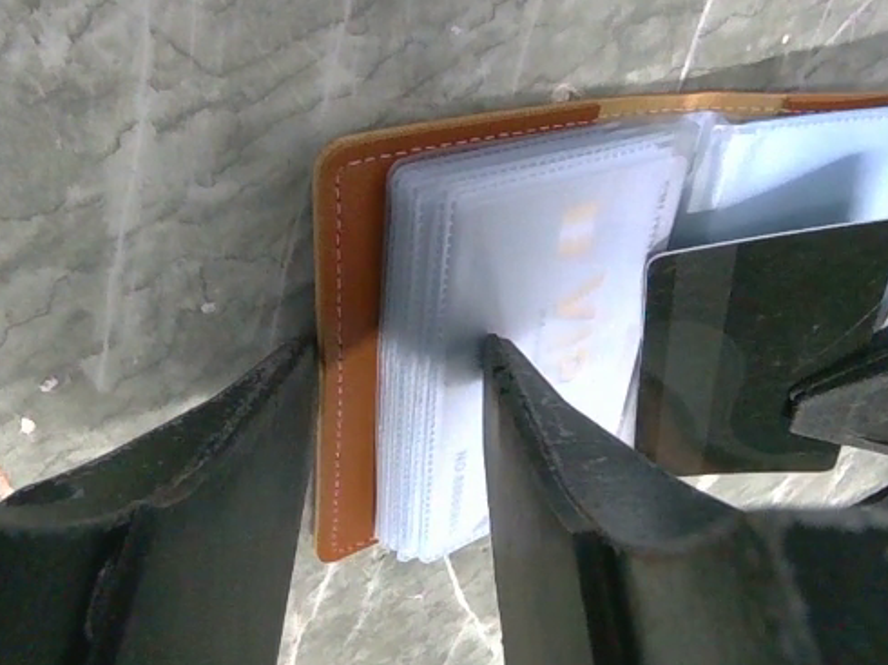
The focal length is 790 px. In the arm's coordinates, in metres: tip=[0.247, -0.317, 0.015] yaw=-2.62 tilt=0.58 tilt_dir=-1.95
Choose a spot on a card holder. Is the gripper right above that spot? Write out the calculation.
Card holder: at (357, 162)
Going straight down, the gripper lands at: (395, 350)
Error right in the picture ≈ -0.004 m
Error up in the picture ≈ 0.038 m
Picture right, in the arm's axes = (cos(yaw), sin(yaw)) = (cos(-2.62), sin(-2.62)) = (-0.867, -0.498)
Picture up, in the arm's axes = (-sin(yaw), cos(yaw)) = (0.498, -0.867)
Move = error right × picture right + error up × picture up = -0.004 × (-0.867, -0.498) + 0.038 × (0.498, -0.867) = (0.022, -0.031) m
Goal = tip + move = (0.247, -0.317) + (0.022, -0.031) = (0.269, -0.348) m
Distance to move = √(0.022² + (-0.031)²) = 0.038 m
Lined up (within 0.02 m)? 0.038 ≥ 0.02, so no
